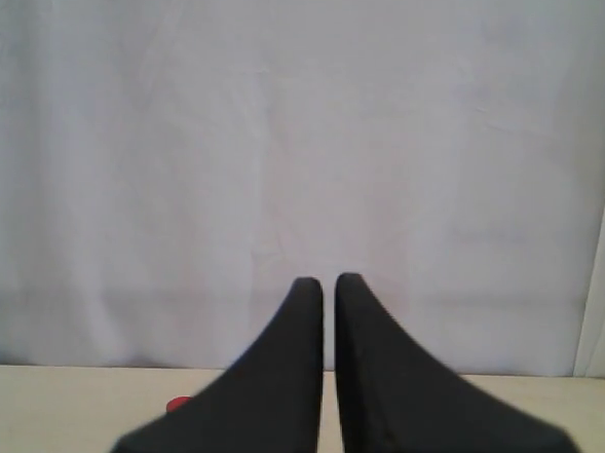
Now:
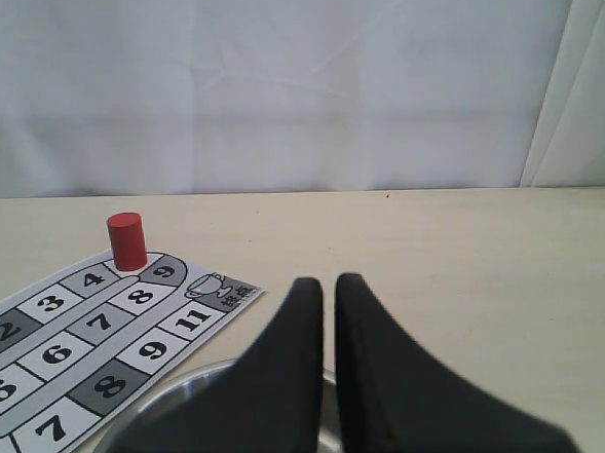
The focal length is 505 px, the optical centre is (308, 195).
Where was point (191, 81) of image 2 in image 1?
[251, 263]
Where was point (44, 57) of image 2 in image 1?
[127, 240]
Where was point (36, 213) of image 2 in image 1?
[98, 384]
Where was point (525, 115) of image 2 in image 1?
[572, 304]
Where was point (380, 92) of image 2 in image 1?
[426, 277]
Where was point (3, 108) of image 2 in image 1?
[85, 283]
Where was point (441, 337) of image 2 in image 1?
out of view
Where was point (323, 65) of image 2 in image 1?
[371, 251]
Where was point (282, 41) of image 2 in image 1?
[335, 230]
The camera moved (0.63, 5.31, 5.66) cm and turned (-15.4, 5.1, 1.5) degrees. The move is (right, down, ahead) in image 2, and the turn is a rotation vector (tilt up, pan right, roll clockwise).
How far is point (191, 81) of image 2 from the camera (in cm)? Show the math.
In image 1: (251, 263)
Lens distortion: small
Without the rotation = (251, 263) rotated by (15.4, -5.1, -1.5) degrees = (205, 128)
Disparity in y = 128 - 81 = 47 px
Pixels from centre = 128 - 195 = -67 px
Depth = (focal length * move down - pixels from centre * move ahead) / disparity = (505 * 5.31 - (-67) * 5.66) / 47 = (2681.55 - (-379.22)) / 47 = 3060.77 / 47 = 65.1 cm
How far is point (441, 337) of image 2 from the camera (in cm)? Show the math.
In image 1: out of view, so can't triangulate
Depth by eye ≈ 43.9 cm
